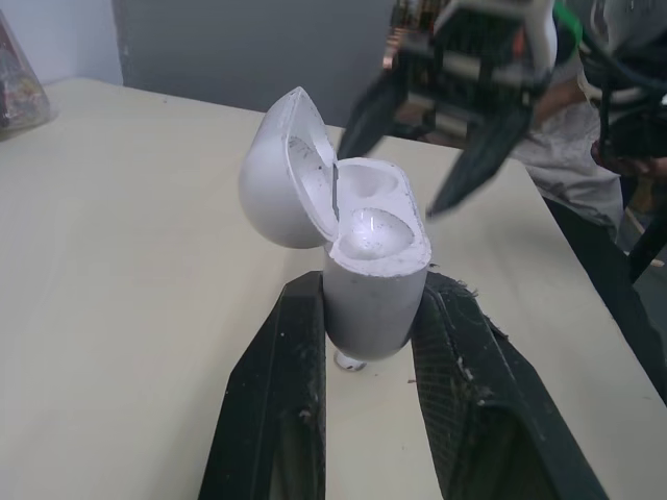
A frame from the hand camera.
How far is point column 644, row 388 from me, looking through this camera?
A: 28.1cm B: 13.0cm
Answer:
A
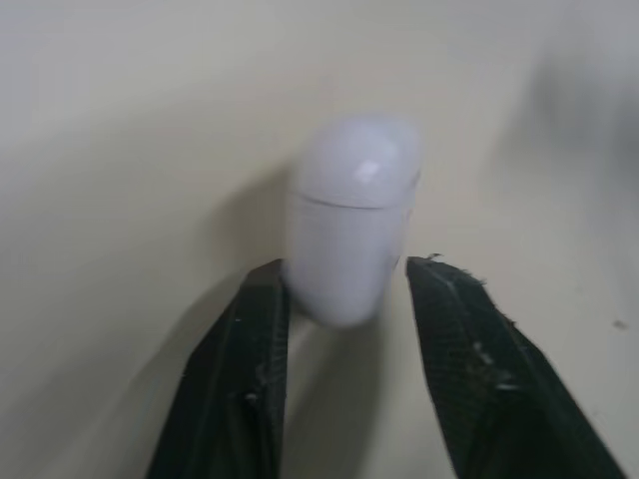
How far is point column 231, row 308 from me, looking through this camera?
A: 1.7cm B: 3.5cm C: 14.6cm D: 7.1cm
Answer:
D
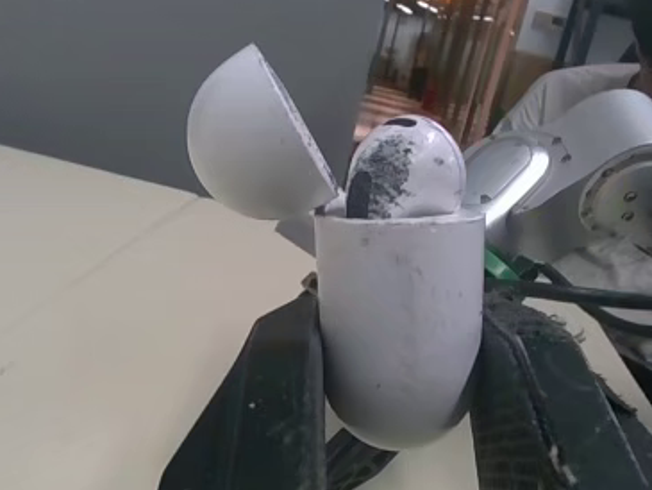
How far is point column 256, row 469 from me, looking through this camera?
A: 3.5cm B: 2.0cm C: 6.3cm D: 11.2cm
Answer:
C
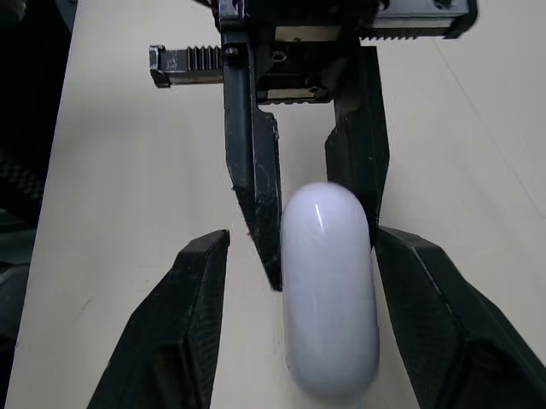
How far is point column 415, row 372 from me, looking through this camera?
A: 7.3cm B: 2.8cm C: 1.8cm D: 4.5cm
Answer:
A
